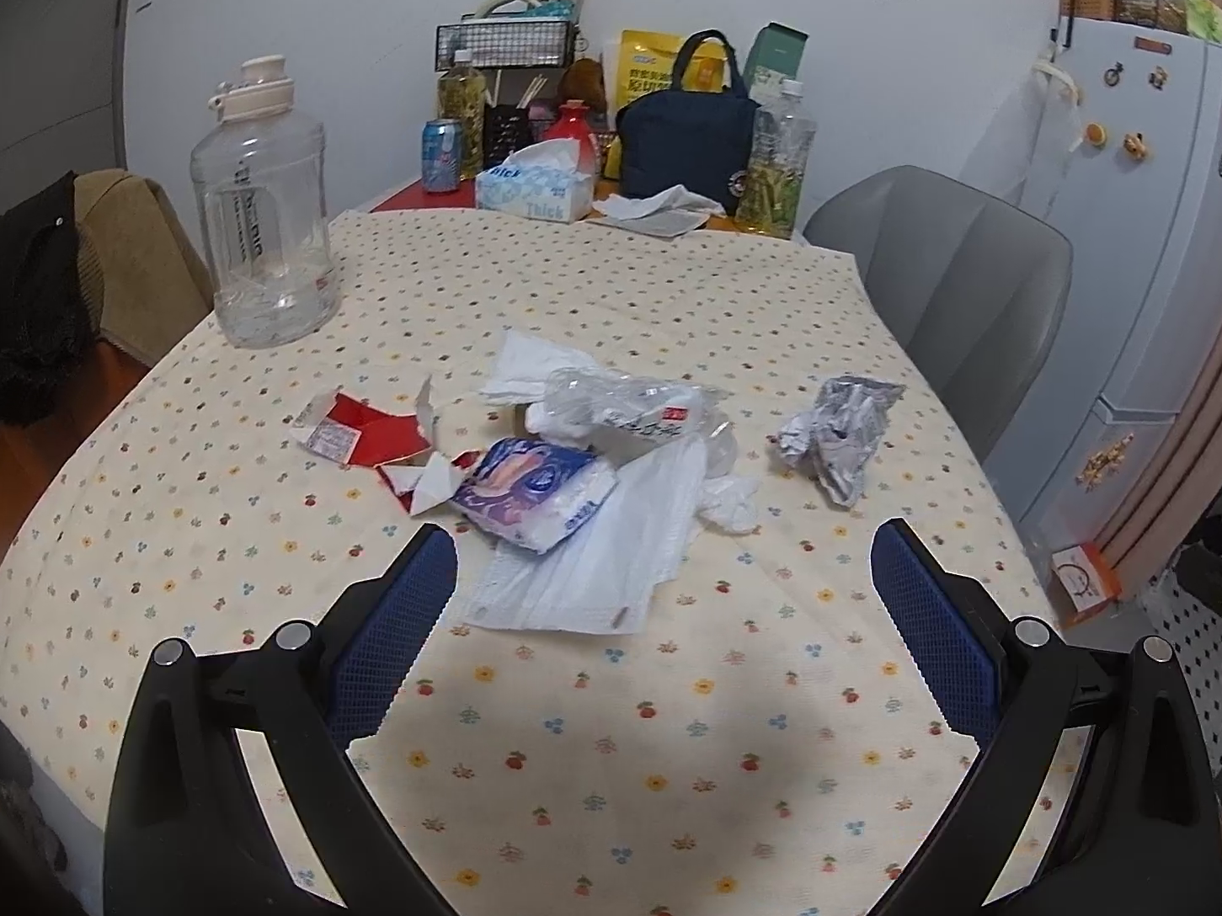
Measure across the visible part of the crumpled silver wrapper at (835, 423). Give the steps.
Real size: about 6.4 cm
Opposite edges: (813, 478), (855, 376)
Size in the image = sqrt((855 - 813)^2 + (478 - 376)^2) = 110 px
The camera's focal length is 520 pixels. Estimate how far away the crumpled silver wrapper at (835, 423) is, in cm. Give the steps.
Distance = focal length * real size / size in the image = 520 * 6.4 / 110 = 30.3 cm
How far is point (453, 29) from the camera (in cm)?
73.9
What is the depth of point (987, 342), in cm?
62.7
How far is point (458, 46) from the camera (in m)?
0.756
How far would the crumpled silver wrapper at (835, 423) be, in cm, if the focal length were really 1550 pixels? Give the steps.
Distance = focal length * real size / size in the image = 1550 * 6.4 / 110 = 90.2 cm
